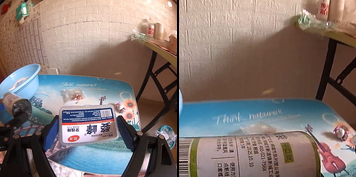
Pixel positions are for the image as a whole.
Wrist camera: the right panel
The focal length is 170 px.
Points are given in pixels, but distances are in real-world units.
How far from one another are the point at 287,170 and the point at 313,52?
2.870 feet

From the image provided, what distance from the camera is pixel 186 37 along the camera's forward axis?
664 millimetres

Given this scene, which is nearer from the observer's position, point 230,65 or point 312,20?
point 312,20

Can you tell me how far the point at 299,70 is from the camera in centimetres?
90.7

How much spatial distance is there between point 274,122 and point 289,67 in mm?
581

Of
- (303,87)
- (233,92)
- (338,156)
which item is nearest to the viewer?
(338,156)

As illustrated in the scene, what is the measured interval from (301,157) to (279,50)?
0.77 metres

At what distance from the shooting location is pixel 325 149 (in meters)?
0.28

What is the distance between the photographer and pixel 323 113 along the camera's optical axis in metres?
0.41

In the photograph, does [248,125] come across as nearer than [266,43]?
Yes

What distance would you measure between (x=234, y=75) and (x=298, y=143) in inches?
29.39

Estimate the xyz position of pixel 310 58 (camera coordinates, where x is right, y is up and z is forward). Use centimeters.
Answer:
(23.5, 16.5, 89.8)

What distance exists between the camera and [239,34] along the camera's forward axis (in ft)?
2.42

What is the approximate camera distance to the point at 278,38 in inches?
31.40

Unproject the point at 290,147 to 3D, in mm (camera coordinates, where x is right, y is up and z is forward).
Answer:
(13, -32, 89)

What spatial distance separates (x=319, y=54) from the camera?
2.966 ft

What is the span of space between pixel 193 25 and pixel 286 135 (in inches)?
27.88

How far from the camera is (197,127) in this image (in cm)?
28.9

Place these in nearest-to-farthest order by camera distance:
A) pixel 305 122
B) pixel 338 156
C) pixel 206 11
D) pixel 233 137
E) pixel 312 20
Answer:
pixel 233 137, pixel 338 156, pixel 305 122, pixel 312 20, pixel 206 11

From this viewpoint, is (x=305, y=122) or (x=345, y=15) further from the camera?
(x=345, y=15)

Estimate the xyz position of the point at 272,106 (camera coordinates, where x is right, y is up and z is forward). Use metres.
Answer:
(0.012, -0.043, 0.398)

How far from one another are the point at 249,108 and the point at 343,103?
95.9 centimetres

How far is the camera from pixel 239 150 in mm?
83
